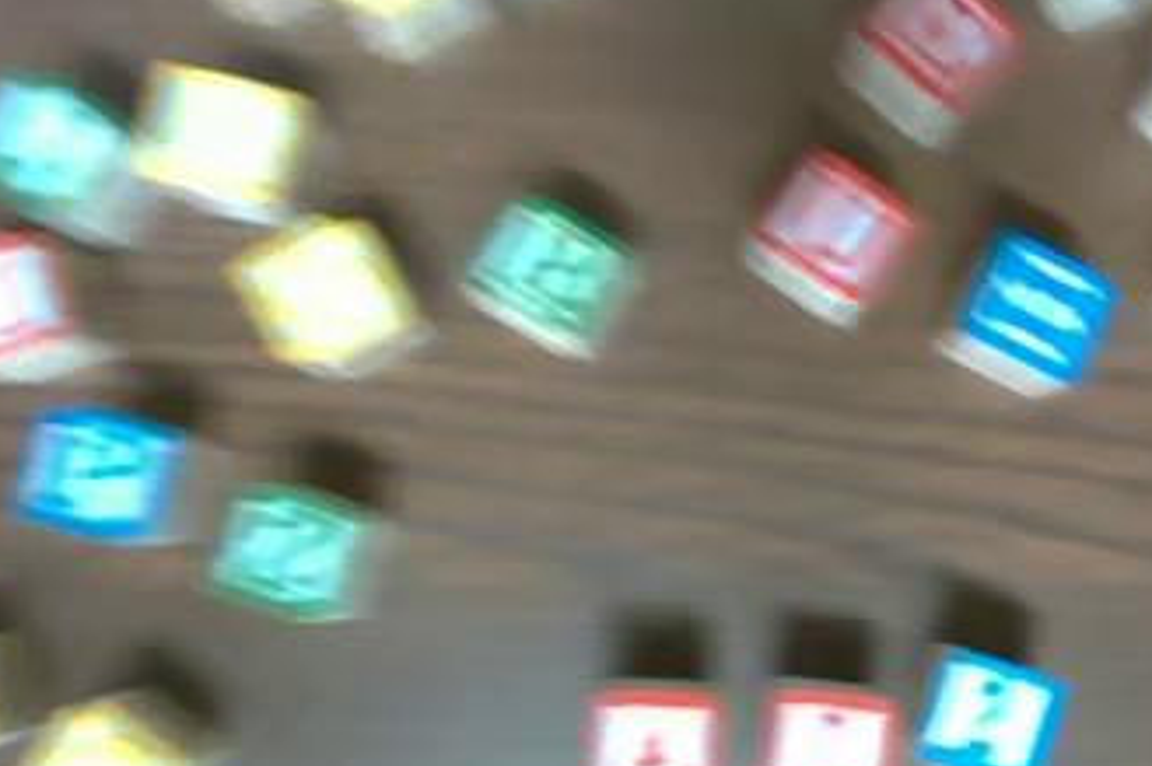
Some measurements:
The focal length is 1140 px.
Operator: In a swap of the green block near (288, 568) and the blue block near (989, 729), is the green block near (288, 568)'s trip across the image toward the left or right?
Robot: right
Operator: Splitting the image with a vertical line between the blue block near (989, 729) and the green block near (288, 568), is the green block near (288, 568) in the left or right part?
Robot: left
